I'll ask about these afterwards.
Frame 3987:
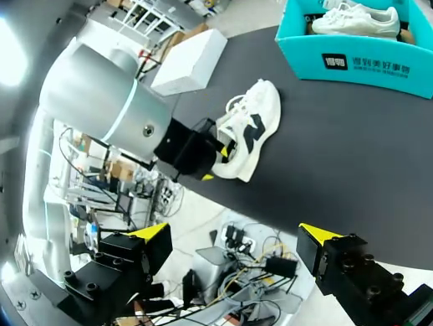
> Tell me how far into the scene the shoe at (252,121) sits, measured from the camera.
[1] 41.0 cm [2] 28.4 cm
1
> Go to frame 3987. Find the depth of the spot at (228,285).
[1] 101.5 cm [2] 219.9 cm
1
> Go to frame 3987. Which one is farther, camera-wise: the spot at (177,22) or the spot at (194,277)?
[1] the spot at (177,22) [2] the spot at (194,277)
1
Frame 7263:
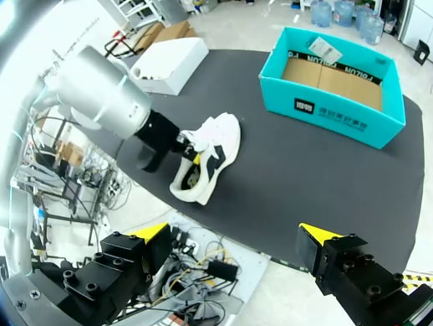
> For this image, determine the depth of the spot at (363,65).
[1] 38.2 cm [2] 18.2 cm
1
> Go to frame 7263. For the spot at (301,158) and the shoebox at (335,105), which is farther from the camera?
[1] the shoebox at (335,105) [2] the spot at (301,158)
2
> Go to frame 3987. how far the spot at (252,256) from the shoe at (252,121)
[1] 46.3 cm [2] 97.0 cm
2
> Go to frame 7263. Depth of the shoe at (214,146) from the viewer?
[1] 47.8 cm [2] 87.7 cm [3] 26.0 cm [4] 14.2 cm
1
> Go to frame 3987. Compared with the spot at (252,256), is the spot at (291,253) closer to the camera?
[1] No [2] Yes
2
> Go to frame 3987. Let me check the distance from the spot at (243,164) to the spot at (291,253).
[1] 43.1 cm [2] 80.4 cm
2
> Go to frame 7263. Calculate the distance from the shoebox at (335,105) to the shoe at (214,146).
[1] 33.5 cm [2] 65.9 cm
1
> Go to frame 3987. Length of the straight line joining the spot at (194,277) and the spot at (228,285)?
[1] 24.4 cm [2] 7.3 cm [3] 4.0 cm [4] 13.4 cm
1
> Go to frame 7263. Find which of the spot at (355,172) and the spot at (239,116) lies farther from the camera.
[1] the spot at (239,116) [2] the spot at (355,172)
1
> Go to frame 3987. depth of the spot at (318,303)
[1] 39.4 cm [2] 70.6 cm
2
